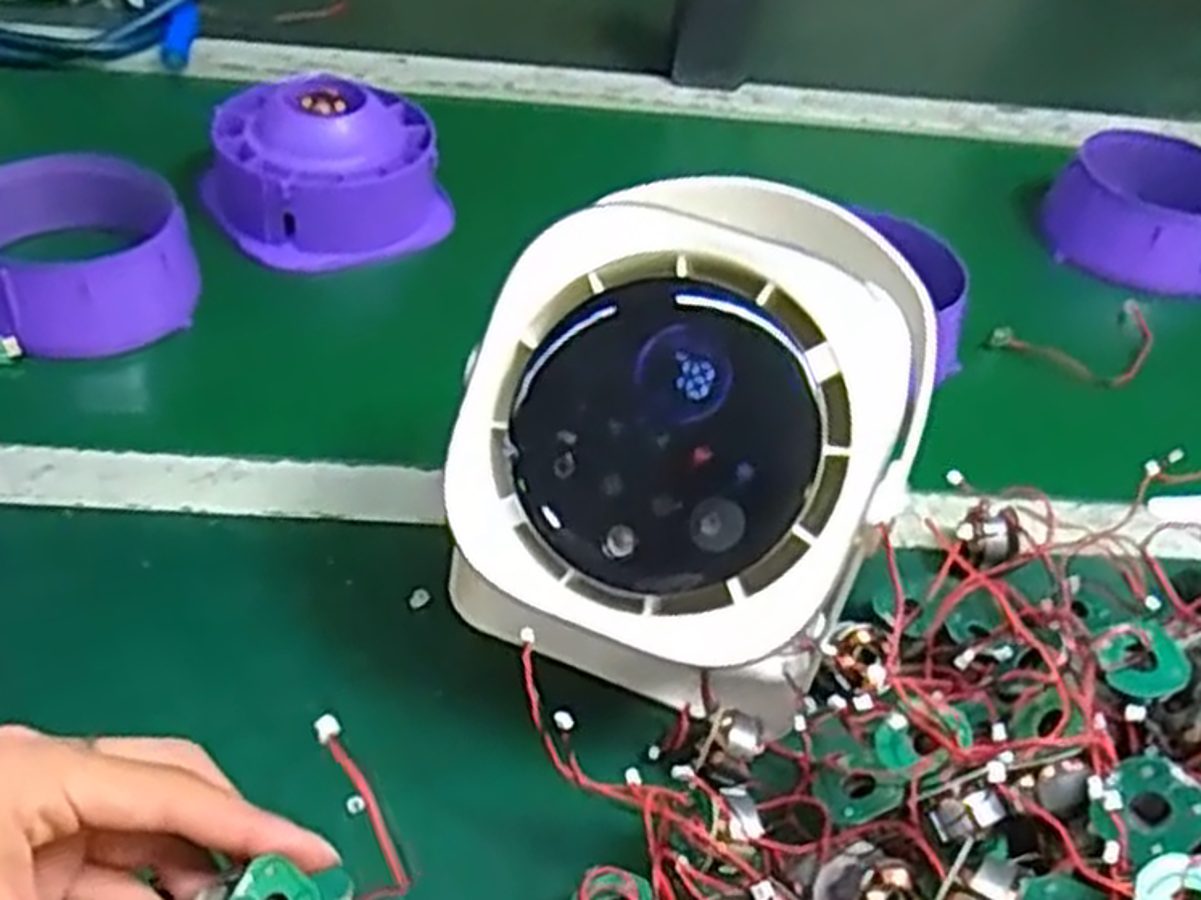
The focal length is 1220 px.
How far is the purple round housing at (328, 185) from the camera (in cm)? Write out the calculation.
Edges: (200, 198), (450, 200)
Actual span ~ 15.1 cm
Span in the image = sqrt((450 - 200)**2 + (200 - 198)**2) = 250 px
Depth = focal length * actual span / span in the image = 1220 * 15.1 / 250 = 73.7 cm
